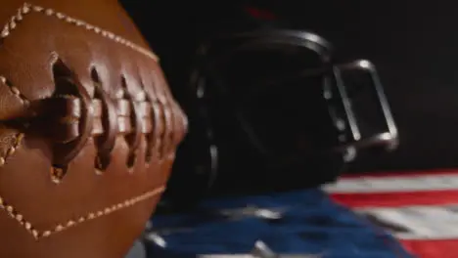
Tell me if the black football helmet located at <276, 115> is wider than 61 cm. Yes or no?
no
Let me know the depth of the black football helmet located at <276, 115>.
142.1 cm.
